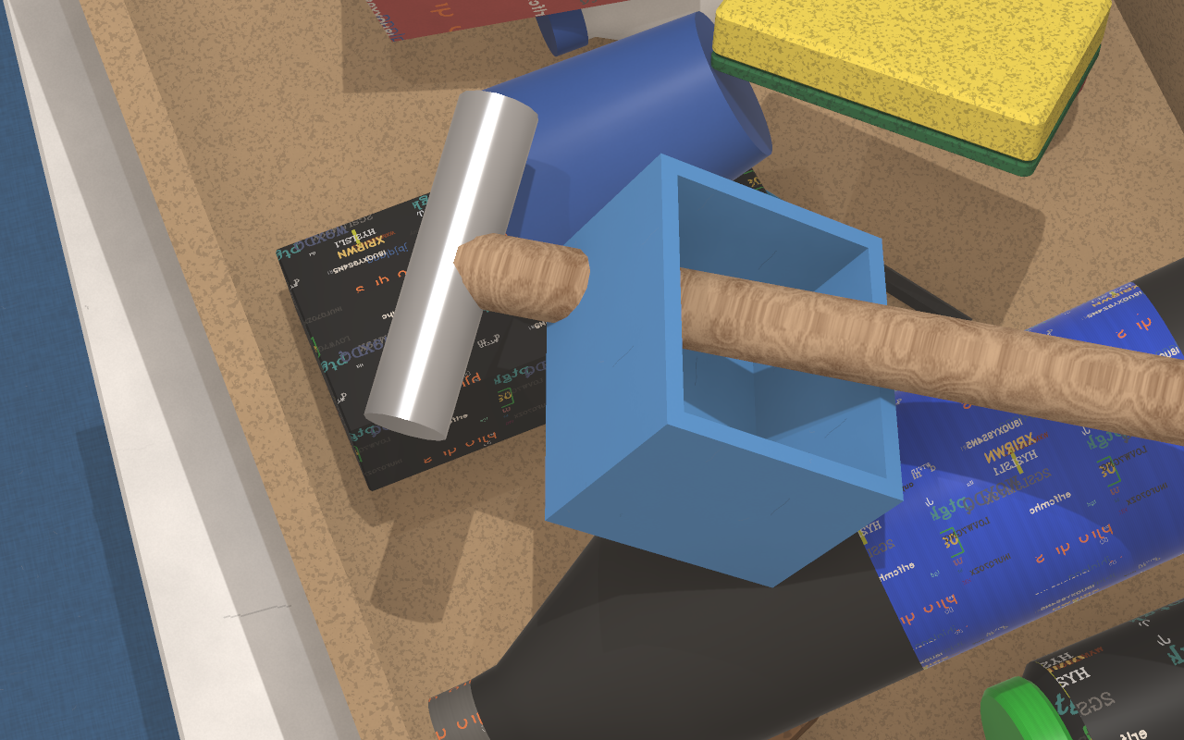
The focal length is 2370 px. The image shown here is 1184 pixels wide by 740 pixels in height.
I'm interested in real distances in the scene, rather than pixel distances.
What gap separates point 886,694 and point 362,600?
19.9cm

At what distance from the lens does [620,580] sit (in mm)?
761

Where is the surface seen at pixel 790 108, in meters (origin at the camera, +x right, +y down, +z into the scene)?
(0.080, -0.105, 0.950)

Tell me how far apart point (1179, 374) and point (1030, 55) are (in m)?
0.140

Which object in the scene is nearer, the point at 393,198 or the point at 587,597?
the point at 587,597

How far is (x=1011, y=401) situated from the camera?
69.3cm

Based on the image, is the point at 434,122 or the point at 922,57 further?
the point at 434,122

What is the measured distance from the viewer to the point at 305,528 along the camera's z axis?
672 millimetres

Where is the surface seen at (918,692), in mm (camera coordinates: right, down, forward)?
(122, 120, 880)

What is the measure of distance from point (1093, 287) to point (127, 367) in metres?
0.379

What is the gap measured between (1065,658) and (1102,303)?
138mm

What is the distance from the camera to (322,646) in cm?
88.4

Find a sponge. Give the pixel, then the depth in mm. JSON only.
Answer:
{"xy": [924, 66], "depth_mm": 762}

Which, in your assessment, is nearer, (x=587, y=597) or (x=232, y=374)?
(x=232, y=374)

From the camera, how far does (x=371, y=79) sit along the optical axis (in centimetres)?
95.1

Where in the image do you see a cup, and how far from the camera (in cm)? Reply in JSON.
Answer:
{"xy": [629, 123], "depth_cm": 79.7}

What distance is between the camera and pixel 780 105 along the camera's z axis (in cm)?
95.1

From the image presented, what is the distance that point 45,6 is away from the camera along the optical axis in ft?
3.157

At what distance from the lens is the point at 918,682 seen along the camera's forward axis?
881 millimetres
